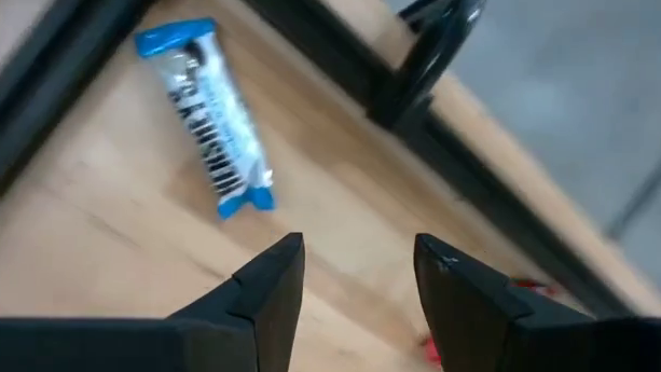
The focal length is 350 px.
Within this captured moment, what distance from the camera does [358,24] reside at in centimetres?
15.7

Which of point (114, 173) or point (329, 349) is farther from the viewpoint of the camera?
point (329, 349)

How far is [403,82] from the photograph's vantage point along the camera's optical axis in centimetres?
15.2

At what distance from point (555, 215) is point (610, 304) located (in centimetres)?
8.1

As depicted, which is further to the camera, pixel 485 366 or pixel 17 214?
pixel 17 214

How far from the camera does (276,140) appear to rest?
0.571 ft

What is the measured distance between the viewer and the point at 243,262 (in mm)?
182

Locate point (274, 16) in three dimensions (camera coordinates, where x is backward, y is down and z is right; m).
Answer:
(-0.158, -0.076, -0.025)

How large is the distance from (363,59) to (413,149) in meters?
0.055

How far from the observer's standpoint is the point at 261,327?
0.060m

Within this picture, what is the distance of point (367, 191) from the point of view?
189mm

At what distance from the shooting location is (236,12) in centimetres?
15.9

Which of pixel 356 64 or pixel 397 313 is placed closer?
pixel 356 64

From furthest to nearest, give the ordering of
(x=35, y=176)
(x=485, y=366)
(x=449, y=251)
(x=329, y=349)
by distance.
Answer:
(x=329, y=349) → (x=35, y=176) → (x=449, y=251) → (x=485, y=366)

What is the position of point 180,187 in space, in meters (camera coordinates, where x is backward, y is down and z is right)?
(-0.168, 0.001, -0.072)

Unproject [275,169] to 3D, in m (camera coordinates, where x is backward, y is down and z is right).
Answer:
(-0.177, -0.008, -0.028)

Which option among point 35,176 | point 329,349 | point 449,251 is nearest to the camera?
point 449,251

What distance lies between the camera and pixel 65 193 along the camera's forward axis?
158mm

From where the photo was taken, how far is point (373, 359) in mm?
211

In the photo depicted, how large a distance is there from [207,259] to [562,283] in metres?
0.218

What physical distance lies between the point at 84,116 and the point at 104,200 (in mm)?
38

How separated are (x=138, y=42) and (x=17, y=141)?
0.206 ft
